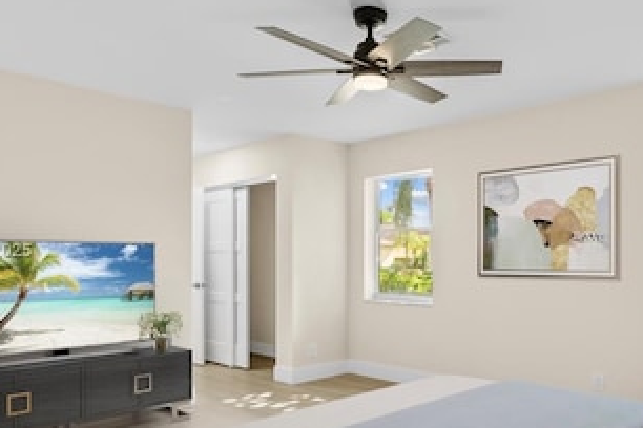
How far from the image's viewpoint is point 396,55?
2.83 meters

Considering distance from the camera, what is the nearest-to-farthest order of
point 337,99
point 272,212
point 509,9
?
point 509,9 < point 337,99 < point 272,212

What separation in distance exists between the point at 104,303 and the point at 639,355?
3.85 meters

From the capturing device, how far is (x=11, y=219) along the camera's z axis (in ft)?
14.7

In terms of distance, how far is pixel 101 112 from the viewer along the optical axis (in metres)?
4.89

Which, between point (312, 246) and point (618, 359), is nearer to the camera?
point (618, 359)

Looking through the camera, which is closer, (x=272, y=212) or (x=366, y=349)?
(x=366, y=349)

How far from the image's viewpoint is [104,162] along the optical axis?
192 inches

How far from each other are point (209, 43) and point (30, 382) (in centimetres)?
236

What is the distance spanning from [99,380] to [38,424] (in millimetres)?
421

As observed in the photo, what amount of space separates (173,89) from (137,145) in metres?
0.59

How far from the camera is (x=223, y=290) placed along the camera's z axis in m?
6.99

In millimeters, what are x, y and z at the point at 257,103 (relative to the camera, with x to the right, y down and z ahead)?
(-465, -867, 5039)

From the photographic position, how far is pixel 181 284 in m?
5.21

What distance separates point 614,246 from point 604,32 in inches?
65.4

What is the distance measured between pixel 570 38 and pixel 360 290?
3.63 m

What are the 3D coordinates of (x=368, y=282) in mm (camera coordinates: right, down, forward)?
(523, 722, 6225)

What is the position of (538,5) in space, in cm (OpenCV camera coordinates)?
(110, -105, 292)

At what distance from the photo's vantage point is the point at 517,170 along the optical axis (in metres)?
4.84

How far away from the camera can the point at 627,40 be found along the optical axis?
10.7 feet

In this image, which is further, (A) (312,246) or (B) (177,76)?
(A) (312,246)

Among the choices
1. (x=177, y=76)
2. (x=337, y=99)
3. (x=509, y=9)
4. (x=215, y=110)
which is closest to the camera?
(x=509, y=9)

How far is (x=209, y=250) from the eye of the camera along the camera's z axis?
7.31m
